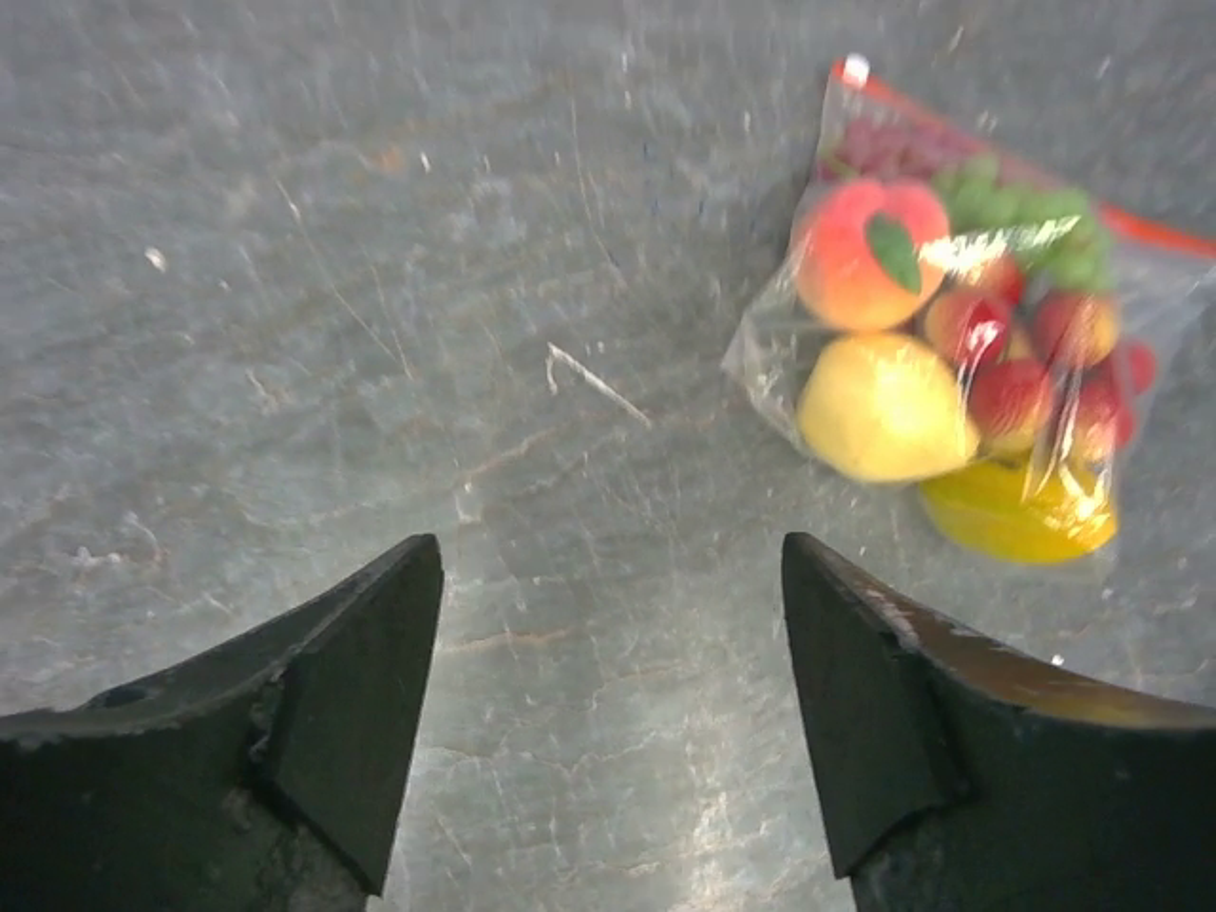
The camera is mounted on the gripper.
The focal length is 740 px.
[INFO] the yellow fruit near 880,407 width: 8cm
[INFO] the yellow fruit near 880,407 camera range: 35cm
